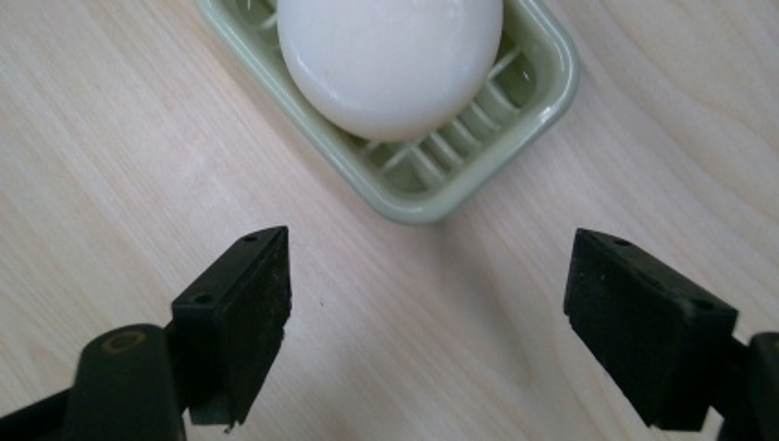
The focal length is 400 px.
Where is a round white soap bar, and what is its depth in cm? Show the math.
Position in the image: (390, 59)
Edges: (293, 79), (491, 79)
Size in the image = 491 - 293 = 198 px
True size ~ 5.7 cm
Distance = focal length * true size / size in the image = 400 * 5.7 / 198 = 11.5 cm
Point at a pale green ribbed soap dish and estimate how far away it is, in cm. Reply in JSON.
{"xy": [513, 138], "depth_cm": 12.8}
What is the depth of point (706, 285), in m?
0.162
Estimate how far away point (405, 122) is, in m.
0.114
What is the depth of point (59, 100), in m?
0.168
